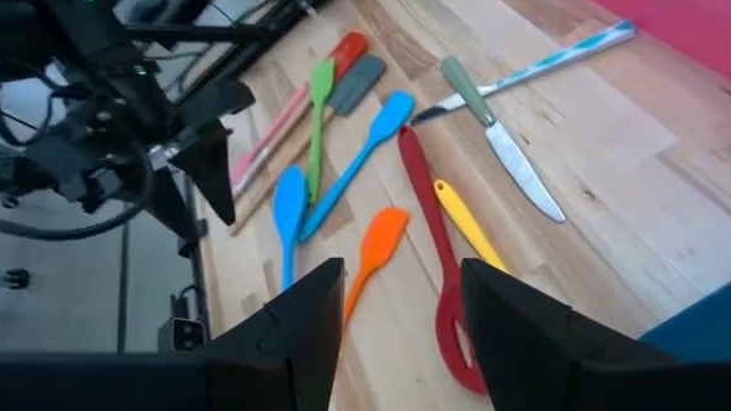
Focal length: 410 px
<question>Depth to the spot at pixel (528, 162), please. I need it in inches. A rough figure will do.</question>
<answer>The depth is 14 in.</answer>
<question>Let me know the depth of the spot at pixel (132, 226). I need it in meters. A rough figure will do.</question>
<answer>2.48 m or so.</answer>
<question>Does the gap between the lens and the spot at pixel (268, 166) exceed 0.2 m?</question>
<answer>Yep.</answer>
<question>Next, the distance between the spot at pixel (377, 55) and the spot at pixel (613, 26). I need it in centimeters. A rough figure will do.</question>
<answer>About 27 cm.</answer>
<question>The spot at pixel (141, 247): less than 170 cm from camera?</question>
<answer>Nope.</answer>
